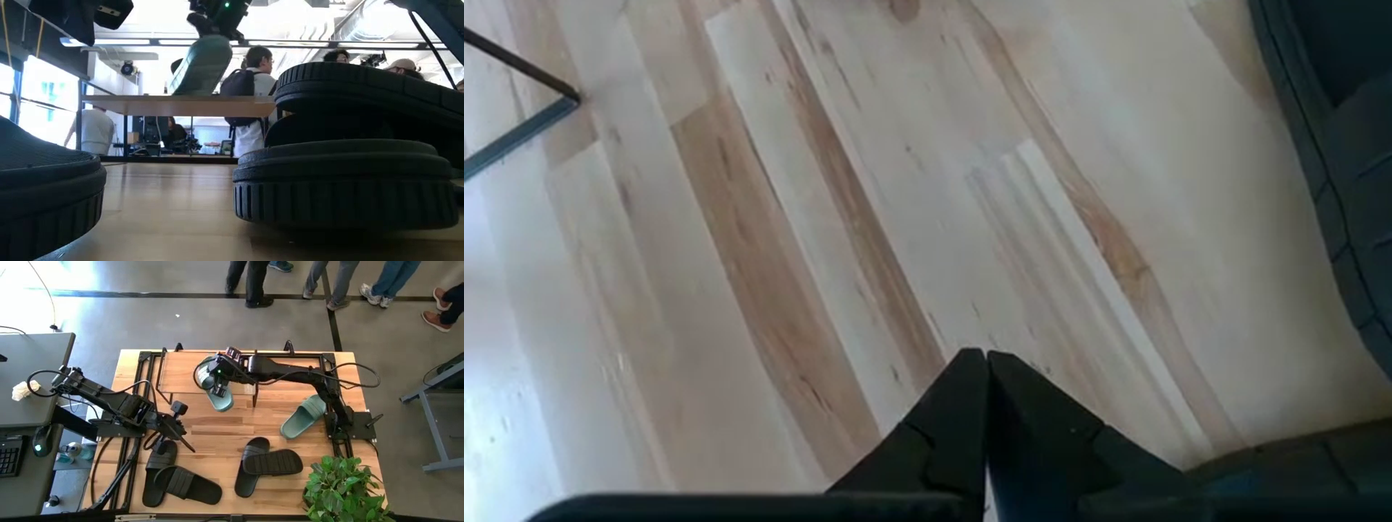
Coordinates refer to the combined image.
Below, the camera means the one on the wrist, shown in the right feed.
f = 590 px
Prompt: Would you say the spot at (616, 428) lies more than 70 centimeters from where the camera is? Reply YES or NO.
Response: NO

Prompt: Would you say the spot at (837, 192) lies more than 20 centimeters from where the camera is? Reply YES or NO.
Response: YES

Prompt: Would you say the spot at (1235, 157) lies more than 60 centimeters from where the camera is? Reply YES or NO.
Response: NO

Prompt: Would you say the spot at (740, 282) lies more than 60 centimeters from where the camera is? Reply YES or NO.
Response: NO

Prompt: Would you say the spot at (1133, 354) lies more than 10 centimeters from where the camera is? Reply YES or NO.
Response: YES

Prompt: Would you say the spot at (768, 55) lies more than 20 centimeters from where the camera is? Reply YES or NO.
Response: YES

